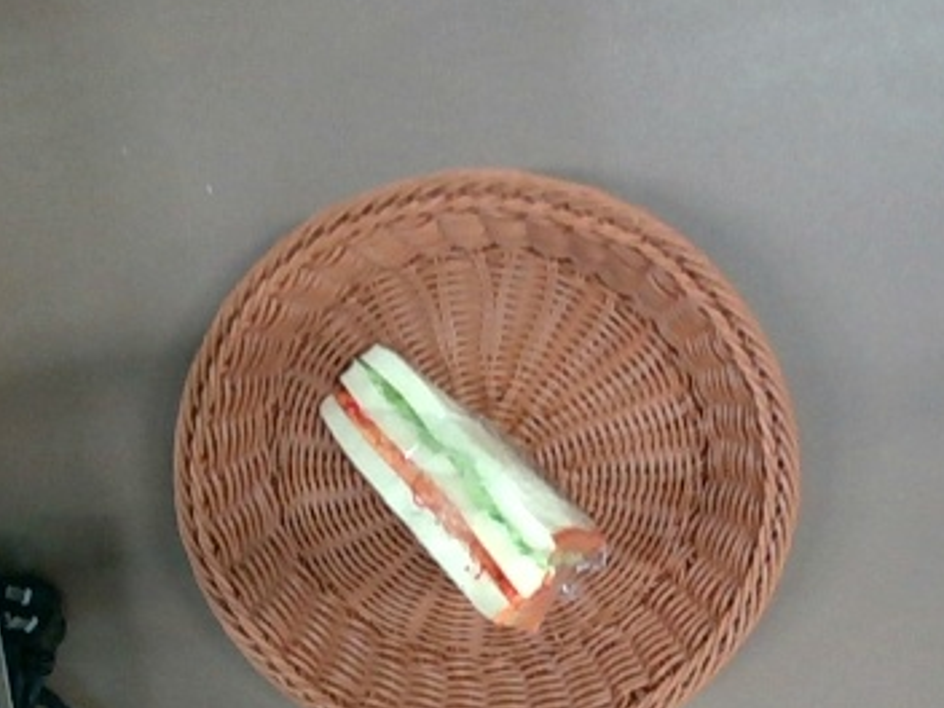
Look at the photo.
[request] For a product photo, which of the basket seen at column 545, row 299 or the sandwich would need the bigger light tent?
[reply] The basket.
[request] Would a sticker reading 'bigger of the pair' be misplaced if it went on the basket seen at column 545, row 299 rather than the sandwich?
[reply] No.
